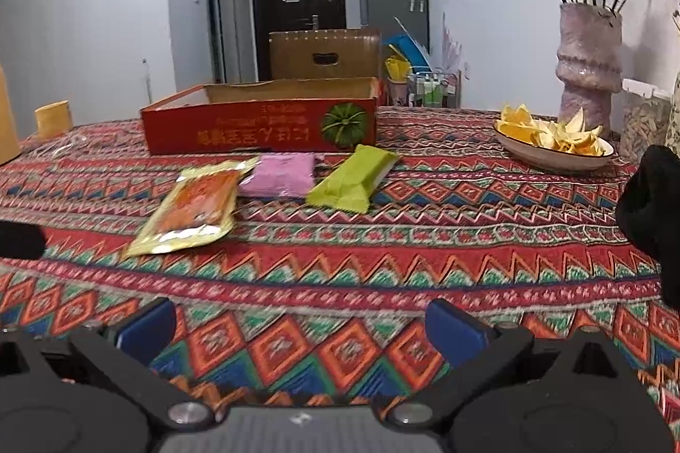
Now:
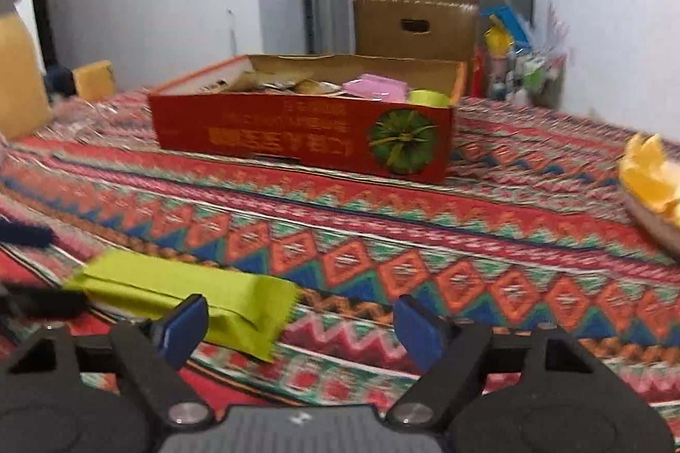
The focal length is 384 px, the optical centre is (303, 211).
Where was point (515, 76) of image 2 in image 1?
[416, 96]
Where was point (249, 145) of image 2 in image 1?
[230, 142]
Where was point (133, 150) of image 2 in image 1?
[126, 159]
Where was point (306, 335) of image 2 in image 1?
[318, 219]
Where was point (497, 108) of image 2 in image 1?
[403, 110]
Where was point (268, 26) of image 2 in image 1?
[180, 73]
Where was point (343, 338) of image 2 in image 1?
[341, 217]
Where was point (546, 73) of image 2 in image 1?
[444, 89]
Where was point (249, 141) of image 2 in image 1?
[230, 138]
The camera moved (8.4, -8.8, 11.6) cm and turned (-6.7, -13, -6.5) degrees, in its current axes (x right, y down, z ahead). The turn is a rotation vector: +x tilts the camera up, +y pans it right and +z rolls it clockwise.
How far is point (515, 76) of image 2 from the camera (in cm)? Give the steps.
Same point in image 1: (416, 96)
Lens distortion: too large to triangulate
Depth ≈ 163.4 cm
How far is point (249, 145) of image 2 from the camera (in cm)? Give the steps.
Same point in image 1: (230, 142)
Lens distortion: small
Without the rotation = (230, 142) rotated by (6.7, 13, 6.5) degrees = (328, 93)
Parallax in x = 328 - 249 = 79 px
Pixels from centre = 328 - 303 = 25 px
Depth = (focal length * move right - pixels from centre * move ahead) / parallax = (384 * 8.4 - 25 * 11.6) / 79 = (3225.6 - 290) / 79 = 2935.6 / 79 = 37.2 cm
